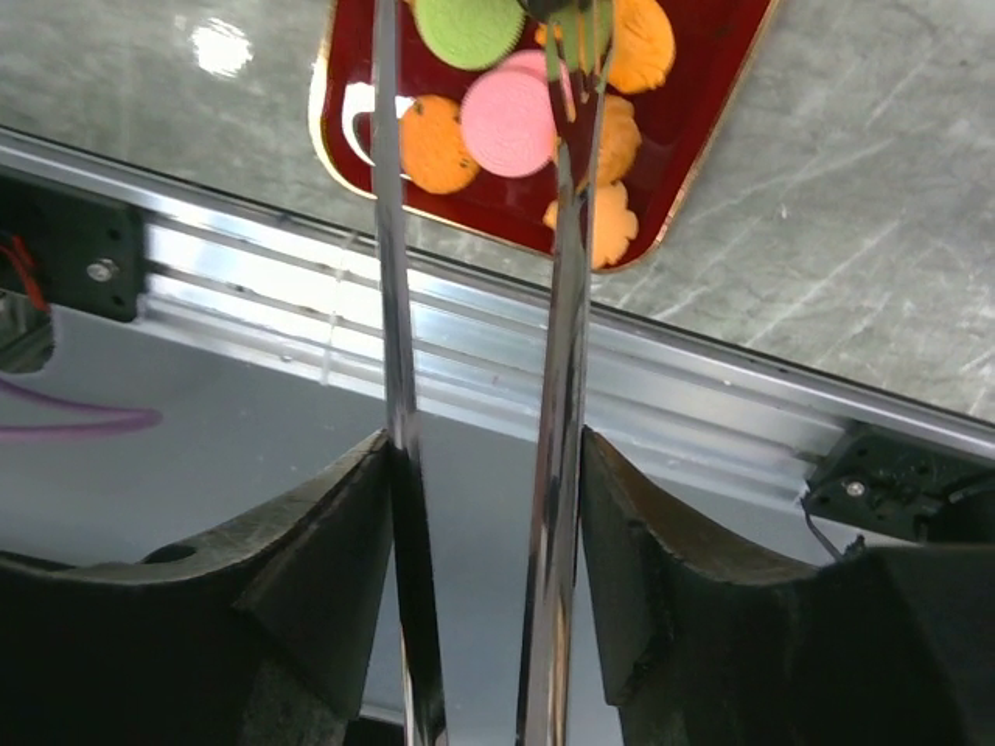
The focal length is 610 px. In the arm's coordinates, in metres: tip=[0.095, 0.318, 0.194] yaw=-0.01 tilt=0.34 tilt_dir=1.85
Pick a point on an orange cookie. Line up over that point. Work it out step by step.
Orange cookie: pixel (437, 159)
Going straight down, the gripper lands at: (536, 224)
Offset right in the picture ≈ -0.046 m
Offset up in the picture ≈ 0.031 m
Picture right, in the arm's axes = (cos(yaw), sin(yaw)) = (cos(-0.01), sin(-0.01)) = (1.000, -0.010)
Picture up, in the arm's axes = (-sin(yaw), cos(yaw)) = (0.010, 1.000)
Move = offset right × picture right + offset up × picture up = -0.046 × (1.000, -0.010) + 0.031 × (0.010, 1.000) = (-0.046, 0.031) m
Target = tip + move = (0.095, 0.318) + (-0.046, 0.031) = (0.049, 0.349) m
Length of the move = √((-0.046)² + 0.031²) = 0.055 m
Lined up already (within 0.02 m)? 0.055 ≥ 0.02, so no
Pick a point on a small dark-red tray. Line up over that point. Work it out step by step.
Small dark-red tray: pixel (717, 31)
Going straight down, the gripper lands at: (536, 224)
Offset right in the picture ≈ 0.072 m
Offset up in the picture ≈ 0.083 m
Picture right, in the arm's axes = (cos(yaw), sin(yaw)) = (cos(-0.01), sin(-0.01)) = (1.000, -0.010)
Picture up, in the arm's axes = (-sin(yaw), cos(yaw)) = (0.010, 1.000)
Move = offset right × picture right + offset up × picture up = 0.072 × (1.000, -0.010) + 0.083 × (0.010, 1.000) = (0.073, 0.082) m
Target = tip + move = (0.095, 0.318) + (0.073, 0.082) = (0.168, 0.400) m
Length of the move = √(0.073² + 0.082²) = 0.110 m
Lined up already (within 0.02 m)? 0.110 ≥ 0.02, so no
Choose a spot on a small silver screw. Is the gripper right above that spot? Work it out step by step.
Small silver screw: pixel (101, 271)
Going straight down, the gripper lands at: (536, 224)
Offset right in the picture ≈ -0.233 m
Offset up in the picture ≈ -0.029 m
Picture right, in the arm's axes = (cos(yaw), sin(yaw)) = (cos(-0.01), sin(-0.01)) = (1.000, -0.010)
Picture up, in the arm's axes = (-sin(yaw), cos(yaw)) = (0.010, 1.000)
Move = offset right × picture right + offset up × picture up = -0.233 × (1.000, -0.010) + (-0.029) × (0.010, 1.000) = (-0.233, -0.027) m
Target = tip + move = (0.095, 0.318) + (-0.233, -0.027) = (-0.138, 0.291) m
Length of the move = √((-0.233)² + (-0.027)²) = 0.235 m
Lined up (within 0.02 m)? 0.235 ≥ 0.02, so no
